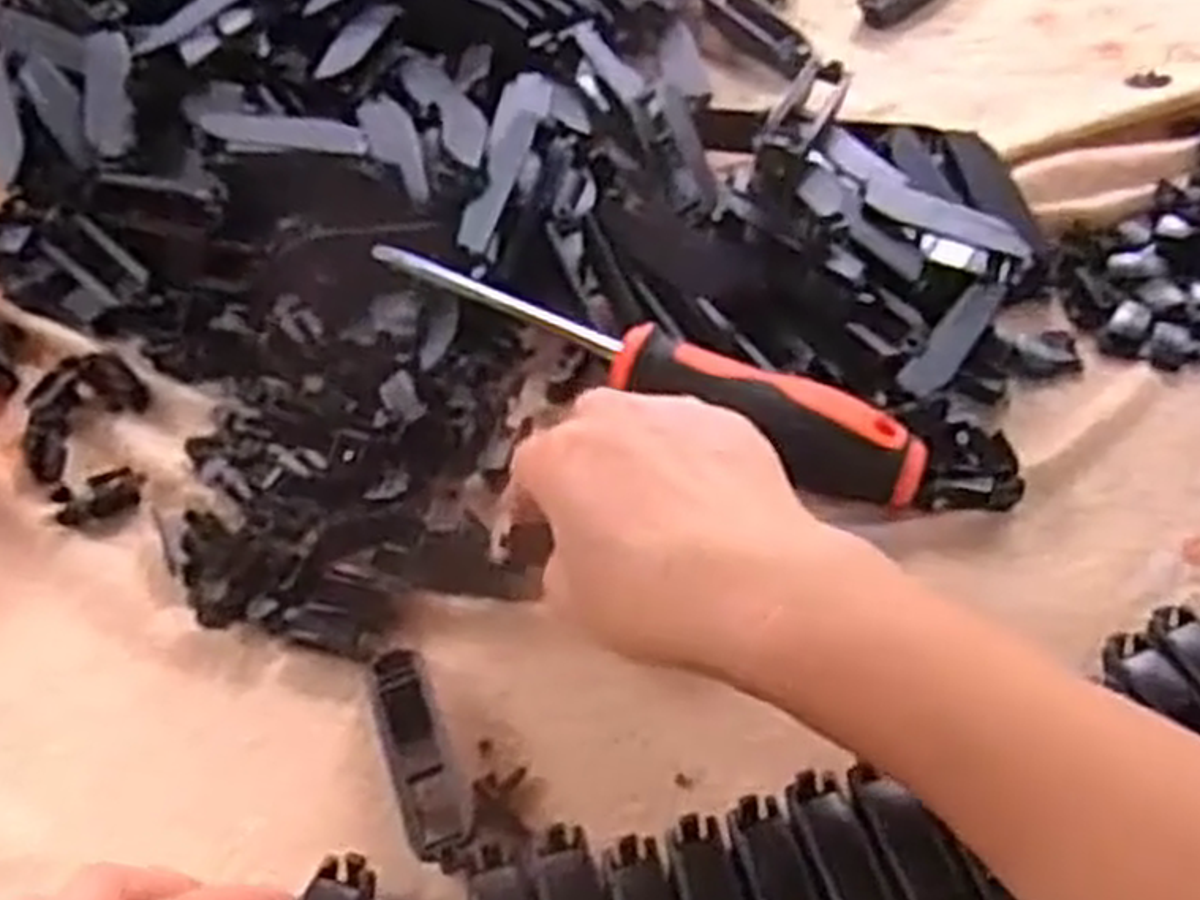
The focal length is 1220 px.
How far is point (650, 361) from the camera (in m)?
0.41
